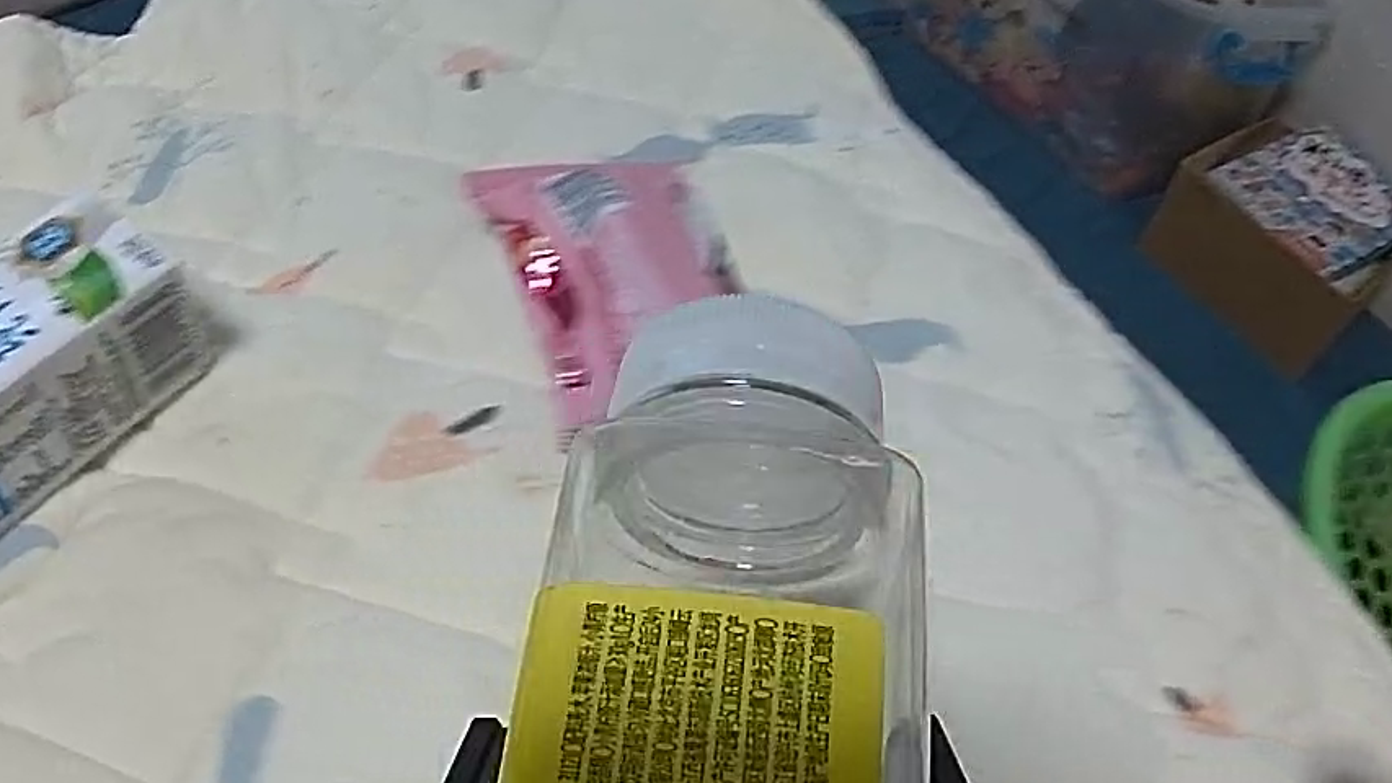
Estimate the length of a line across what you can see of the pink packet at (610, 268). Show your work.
True size ≈ 6.0 cm
Edge pixels: (524, 302), (713, 229)
Size in the image = sqrt((713 - 524)^2 + (302 - 229)^2) = 203 px
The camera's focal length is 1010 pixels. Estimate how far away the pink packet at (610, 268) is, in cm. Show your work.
Depth = focal length * true size / size in the image = 1010 * 6.0 / 203 = 29.9 cm
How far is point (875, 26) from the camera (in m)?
1.08
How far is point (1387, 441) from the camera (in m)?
0.41
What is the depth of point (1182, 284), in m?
0.85
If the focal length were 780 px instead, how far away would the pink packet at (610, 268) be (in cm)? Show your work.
Depth = focal length * true size / size in the image = 780 * 6.0 / 203 = 23.1 cm
